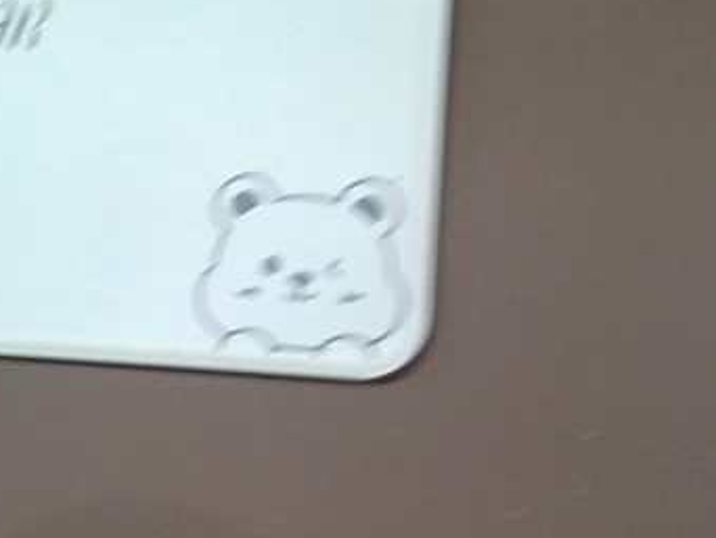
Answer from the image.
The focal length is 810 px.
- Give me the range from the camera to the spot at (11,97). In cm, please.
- Around 48.9 centimetres.
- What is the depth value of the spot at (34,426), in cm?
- Around 45.5 centimetres.
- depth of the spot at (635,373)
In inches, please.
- Around 17.0 inches.
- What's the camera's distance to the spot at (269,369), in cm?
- Around 44.5 centimetres.
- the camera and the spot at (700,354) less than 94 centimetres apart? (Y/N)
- Y.
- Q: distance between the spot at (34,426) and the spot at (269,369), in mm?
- Around 142 millimetres.
